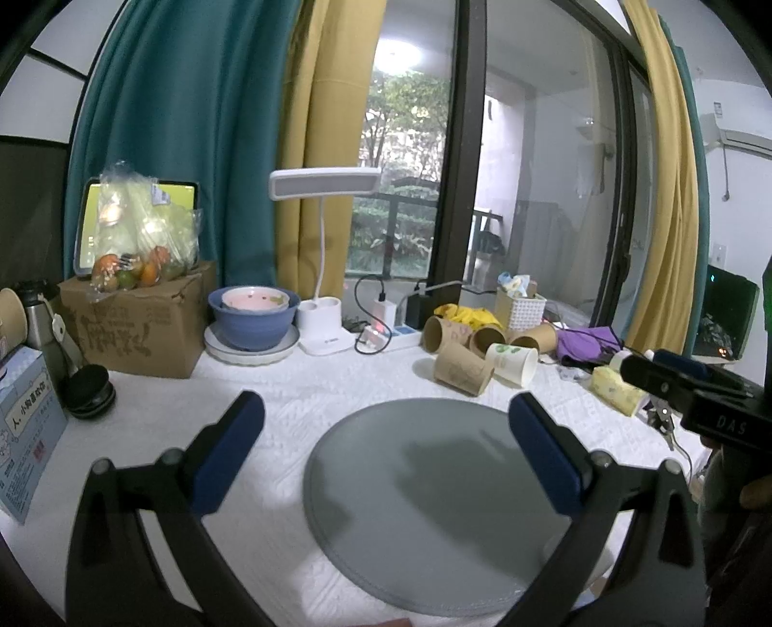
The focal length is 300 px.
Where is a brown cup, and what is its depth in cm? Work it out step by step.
Location: (440, 332)
Endpoints: (422, 331), (467, 344)
Size in the image = √((467 - 422)² + (344 - 331)²) = 47 px
Real size ≈ 9.4 cm
Depth = focal length · real size / size in the image = 300 · 9.4 / 47 = 60.0 cm
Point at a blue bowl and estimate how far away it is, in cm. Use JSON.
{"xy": [245, 329], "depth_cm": 42.8}
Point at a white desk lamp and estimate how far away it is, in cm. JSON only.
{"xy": [317, 319], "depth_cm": 54.3}
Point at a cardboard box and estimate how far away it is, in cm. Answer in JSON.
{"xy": [148, 332], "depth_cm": 31.6}
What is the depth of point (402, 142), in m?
0.633
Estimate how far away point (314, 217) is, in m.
0.503
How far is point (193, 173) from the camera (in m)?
0.442
